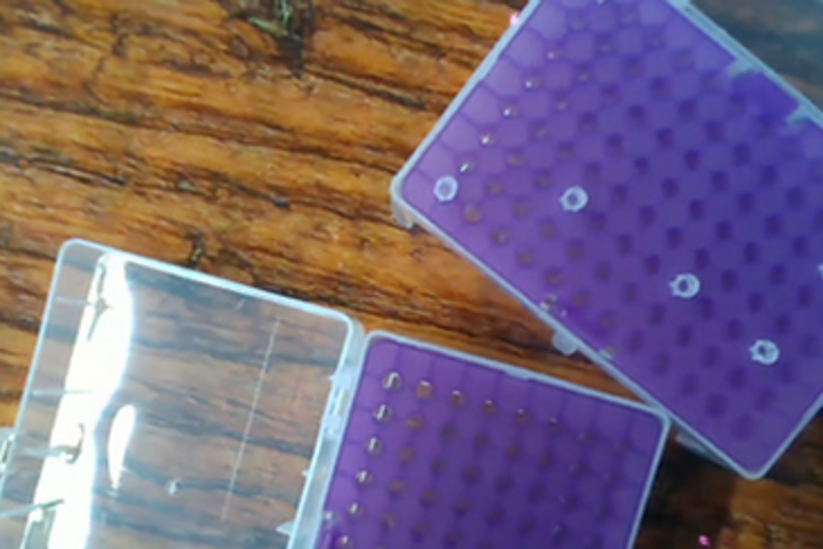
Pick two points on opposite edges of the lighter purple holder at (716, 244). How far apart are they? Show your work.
True size ≈ 8.5 cm
Edges: (563, 347), (776, 79)
Apparent size = √((776 - 563)² + (347 - 79)²) = 342 px
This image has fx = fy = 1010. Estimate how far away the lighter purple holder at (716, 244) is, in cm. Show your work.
Distance = focal length · true size / apparent size = 1010 · 8.5 / 342 = 25.1 cm
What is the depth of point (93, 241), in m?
0.301
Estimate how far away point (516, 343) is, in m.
0.305
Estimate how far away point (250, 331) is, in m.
0.302
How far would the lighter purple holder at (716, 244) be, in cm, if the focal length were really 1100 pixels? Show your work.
Distance = focal length · true size / apparent size = 1100 · 8.5 / 342 = 27.3 cm
